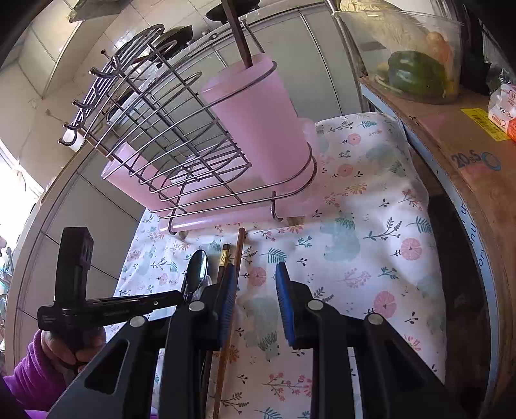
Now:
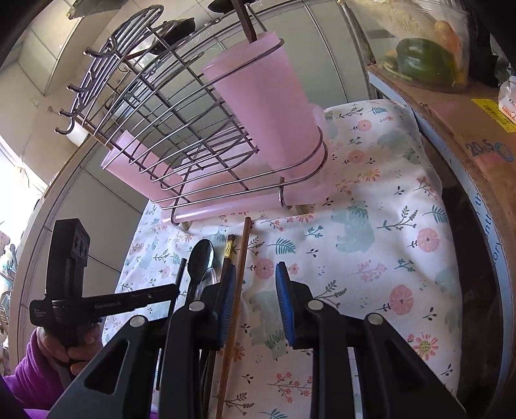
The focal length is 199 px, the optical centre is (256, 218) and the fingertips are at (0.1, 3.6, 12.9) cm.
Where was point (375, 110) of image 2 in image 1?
[365, 124]
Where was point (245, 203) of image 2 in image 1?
[239, 215]
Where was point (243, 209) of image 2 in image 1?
[237, 220]
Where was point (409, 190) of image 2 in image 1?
[394, 202]
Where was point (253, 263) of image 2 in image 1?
[246, 271]
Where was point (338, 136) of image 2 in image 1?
[328, 150]
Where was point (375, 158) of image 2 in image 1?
[363, 171]
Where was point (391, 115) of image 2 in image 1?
[381, 128]
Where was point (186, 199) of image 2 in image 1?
[183, 210]
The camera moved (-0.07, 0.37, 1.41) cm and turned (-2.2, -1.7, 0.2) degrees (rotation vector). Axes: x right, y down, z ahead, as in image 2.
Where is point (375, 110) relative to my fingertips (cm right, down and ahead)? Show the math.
In image 1: (365, 124)
Lens distortion: too large to triangulate
Estimated depth ≈ 20.7 cm
Right of the camera ≈ 16.2 cm
Down from the camera ≈ -14.9 cm
Offset = (right, down, depth) - fingertips = (16.2, -14.9, 20.7) - (0.1, 3.6, 12.9) = (16.1, -18.5, 7.8) cm
Is that point where the fingertips would close? no
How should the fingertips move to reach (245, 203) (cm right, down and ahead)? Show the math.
In image 1: (239, 215)
Lens distortion: small
Without the rotation = (239, 215) rotated by (2.2, 1.7, -0.2) degrees = (245, 207)
Parallax in y = 207 - 203 = 4 px, too small to triangulate
Estimated depth ≈ 21.6 cm
Right of the camera = (x - centre x) · depth / focal length = (245 - 256) · 21.6 / 199 = -1.2 cm
Down from the camera = (y - centre y) · depth / focal length = (203 - 218) · 21.6 / 199 = -1.6 cm
Offset = (right, down, depth) - fingertips = (-1.2, -1.6, 21.6) - (0.1, 3.6, 12.9) = (-1.3, -5.2, 8.7) cm
Is that point where the fingertips would close? no
